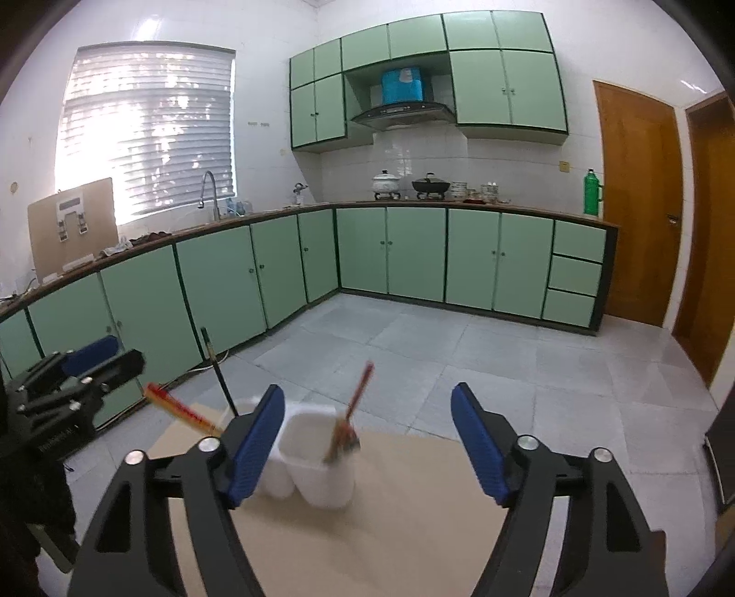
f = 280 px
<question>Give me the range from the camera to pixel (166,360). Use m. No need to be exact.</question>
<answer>About 1.2 m.</answer>
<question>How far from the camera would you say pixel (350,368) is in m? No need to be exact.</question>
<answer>The camera is 1.4 m from pixel (350,368).</answer>
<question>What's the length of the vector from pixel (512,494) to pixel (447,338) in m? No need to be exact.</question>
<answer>Approximately 1.7 m.</answer>
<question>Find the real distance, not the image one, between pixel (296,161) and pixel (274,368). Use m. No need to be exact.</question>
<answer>Looks like 2.0 m.</answer>
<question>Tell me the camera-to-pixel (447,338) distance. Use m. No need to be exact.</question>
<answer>Close to 1.7 m.</answer>
